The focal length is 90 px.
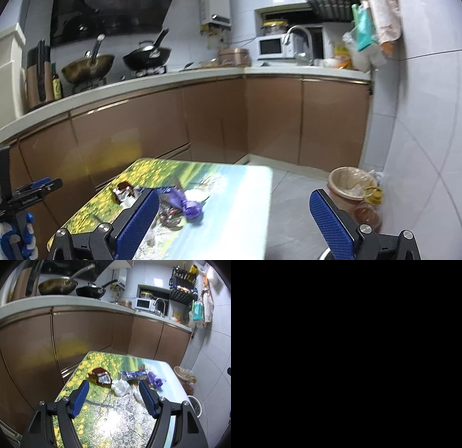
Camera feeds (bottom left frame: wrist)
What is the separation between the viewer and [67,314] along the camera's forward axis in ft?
1.111

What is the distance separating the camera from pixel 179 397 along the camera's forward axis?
11.88 inches

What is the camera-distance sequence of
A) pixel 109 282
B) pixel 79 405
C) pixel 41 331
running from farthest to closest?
pixel 109 282
pixel 41 331
pixel 79 405

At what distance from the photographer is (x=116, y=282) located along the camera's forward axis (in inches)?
46.58

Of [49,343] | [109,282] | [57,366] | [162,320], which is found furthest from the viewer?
[162,320]

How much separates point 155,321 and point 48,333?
4.052 ft

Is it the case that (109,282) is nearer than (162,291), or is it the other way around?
(109,282)

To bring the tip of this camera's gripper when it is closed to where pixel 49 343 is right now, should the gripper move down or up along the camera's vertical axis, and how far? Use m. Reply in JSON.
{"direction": "up", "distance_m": 0.094}

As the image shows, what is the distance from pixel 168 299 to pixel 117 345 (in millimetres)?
1698

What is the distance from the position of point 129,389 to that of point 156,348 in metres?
1.094

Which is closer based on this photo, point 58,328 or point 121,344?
point 58,328

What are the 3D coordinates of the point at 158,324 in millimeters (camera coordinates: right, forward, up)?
(626, 1075, 459)

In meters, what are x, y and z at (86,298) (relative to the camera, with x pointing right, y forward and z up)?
(-0.146, 0.382, 0.315)

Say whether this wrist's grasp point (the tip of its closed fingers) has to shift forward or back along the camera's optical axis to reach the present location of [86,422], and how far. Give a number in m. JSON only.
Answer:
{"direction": "forward", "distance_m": 0.071}

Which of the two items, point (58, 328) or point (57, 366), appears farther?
point (57, 366)

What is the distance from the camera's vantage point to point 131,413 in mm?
250

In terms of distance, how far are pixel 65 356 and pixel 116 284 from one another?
156.0 centimetres

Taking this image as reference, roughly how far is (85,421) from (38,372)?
296 millimetres

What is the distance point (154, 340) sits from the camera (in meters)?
1.189

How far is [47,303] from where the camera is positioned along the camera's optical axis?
0.220 m

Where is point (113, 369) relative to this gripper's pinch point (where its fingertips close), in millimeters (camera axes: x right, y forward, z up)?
(-6, 328, -28)

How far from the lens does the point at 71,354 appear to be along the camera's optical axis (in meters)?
0.459

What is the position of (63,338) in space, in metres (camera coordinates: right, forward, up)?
(-0.246, 0.370, 0.092)

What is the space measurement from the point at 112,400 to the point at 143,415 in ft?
0.403

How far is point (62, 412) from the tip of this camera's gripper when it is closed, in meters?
0.088

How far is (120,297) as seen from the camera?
1.626m

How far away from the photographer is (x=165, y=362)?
580mm
